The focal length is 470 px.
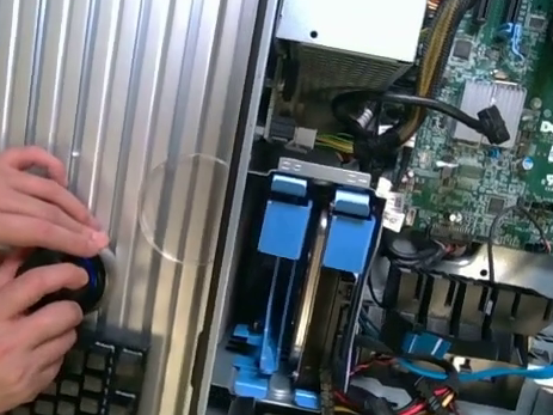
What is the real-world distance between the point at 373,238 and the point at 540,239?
0.667 ft

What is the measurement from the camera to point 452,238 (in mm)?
358

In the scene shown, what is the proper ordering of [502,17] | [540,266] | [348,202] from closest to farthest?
[348,202] < [502,17] < [540,266]

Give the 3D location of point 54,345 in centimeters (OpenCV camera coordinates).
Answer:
(-16.5, 10.2, 34.1)

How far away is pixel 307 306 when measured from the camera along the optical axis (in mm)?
241

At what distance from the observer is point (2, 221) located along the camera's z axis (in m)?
0.327

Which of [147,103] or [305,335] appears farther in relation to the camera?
[147,103]

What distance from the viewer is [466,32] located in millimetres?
351

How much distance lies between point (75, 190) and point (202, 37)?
16.7 centimetres

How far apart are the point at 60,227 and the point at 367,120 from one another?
0.245 meters

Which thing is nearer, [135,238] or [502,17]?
[502,17]

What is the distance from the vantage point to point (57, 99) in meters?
0.399

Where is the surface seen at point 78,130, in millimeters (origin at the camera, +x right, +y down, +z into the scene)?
(-168, -65, 400)

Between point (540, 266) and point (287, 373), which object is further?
point (540, 266)

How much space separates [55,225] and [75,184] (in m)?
0.064

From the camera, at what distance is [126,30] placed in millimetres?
389

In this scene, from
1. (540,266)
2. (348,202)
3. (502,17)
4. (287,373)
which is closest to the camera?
(348,202)

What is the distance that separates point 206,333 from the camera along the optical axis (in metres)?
0.223

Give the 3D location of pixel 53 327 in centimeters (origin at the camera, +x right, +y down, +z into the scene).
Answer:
(-16.1, 8.6, 33.1)

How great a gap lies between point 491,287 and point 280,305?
0.457ft

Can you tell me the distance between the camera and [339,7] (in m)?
0.211

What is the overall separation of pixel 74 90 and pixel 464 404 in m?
0.378

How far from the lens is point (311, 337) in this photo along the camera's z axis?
24.1 centimetres
